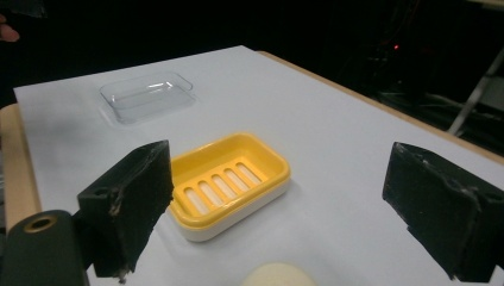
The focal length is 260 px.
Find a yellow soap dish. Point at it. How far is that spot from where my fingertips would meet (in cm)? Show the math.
Where the fingertips would meet: at (272, 157), depth: about 11.2 cm
Yellow soap dish: at (230, 175), depth: about 30.3 cm
Ahead = object depth - fingertip depth = 30.3 - 11.2 = 19.1 cm
Right of the fingertips: about -3.4 cm
Down from the fingertips: about 3.2 cm
Distance = sqrt(ahead^2 + right^2 + down^2) = sqrt(19.1^2 + (-3.4)^2 + 3.2^2) = 19.7 cm
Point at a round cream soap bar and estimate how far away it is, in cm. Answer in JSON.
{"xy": [273, 274], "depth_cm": 18.9}
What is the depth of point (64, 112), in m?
0.400
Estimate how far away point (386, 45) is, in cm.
182.4
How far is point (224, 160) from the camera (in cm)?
31.6
